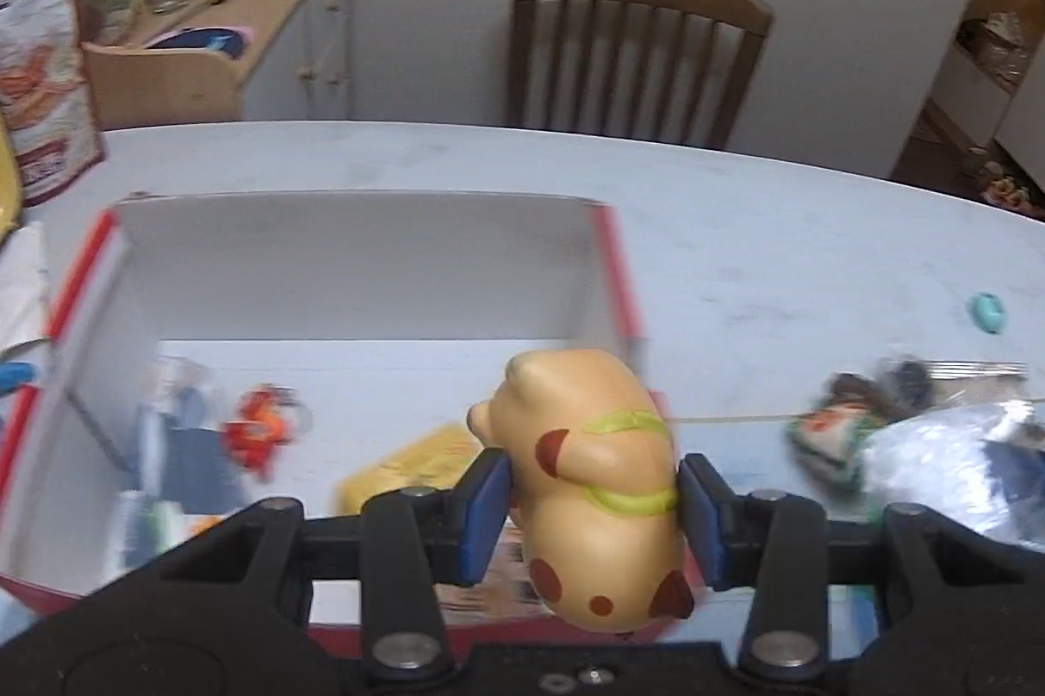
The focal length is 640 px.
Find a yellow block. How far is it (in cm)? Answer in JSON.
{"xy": [437, 460], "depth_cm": 29.6}
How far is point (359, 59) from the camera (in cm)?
109.6
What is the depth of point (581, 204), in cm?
33.0
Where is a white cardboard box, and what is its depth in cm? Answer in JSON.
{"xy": [384, 305], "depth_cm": 35.9}
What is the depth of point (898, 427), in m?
0.159
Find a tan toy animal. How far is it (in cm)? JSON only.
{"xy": [585, 437], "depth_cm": 14.6}
